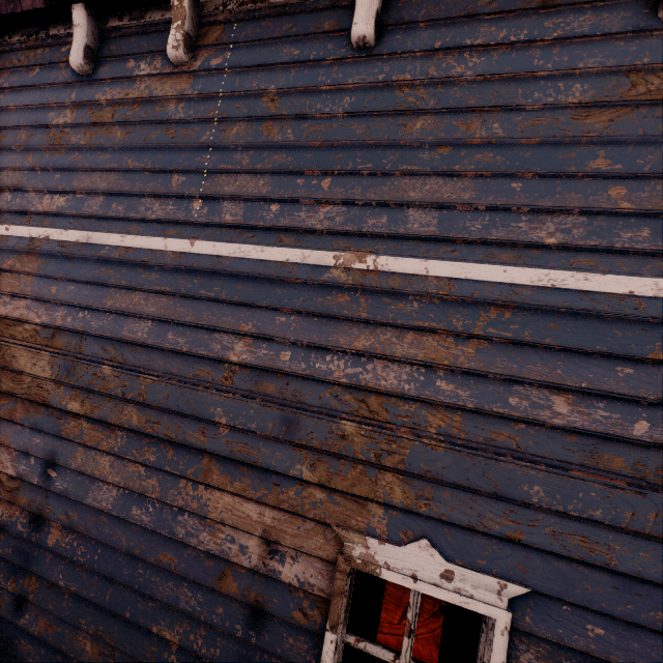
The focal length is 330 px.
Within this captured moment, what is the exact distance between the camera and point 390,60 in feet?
7.52

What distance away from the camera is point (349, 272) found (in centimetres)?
220

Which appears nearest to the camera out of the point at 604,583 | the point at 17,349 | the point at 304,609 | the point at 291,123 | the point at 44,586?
the point at 604,583

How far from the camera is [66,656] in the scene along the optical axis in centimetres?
249

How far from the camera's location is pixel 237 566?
86.9 inches

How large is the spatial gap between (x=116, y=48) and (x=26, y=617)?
4875mm

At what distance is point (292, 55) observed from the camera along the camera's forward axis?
8.20ft

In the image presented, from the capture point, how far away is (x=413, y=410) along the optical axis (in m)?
2.01

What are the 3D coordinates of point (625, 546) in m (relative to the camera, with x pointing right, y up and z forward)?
(1.48, -1.08, 1.67)

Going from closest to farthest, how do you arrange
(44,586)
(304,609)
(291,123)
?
(304,609) → (291,123) → (44,586)

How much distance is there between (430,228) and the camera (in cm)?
209

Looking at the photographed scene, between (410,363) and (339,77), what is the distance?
2088 mm

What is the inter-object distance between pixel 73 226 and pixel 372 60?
111 inches

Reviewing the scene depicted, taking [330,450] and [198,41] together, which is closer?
[330,450]

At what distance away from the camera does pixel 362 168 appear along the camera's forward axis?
2.25 m

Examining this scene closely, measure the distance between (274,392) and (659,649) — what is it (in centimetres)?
236

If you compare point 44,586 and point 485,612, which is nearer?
point 485,612

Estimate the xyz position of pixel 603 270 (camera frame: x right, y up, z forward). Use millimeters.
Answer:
(1483, 330, 1808)

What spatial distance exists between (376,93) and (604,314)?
78.8 inches

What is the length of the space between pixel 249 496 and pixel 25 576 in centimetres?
215

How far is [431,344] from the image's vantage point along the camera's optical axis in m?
2.02

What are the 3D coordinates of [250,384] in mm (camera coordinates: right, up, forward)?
(-570, -374, 2322)

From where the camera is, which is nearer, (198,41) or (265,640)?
(265,640)
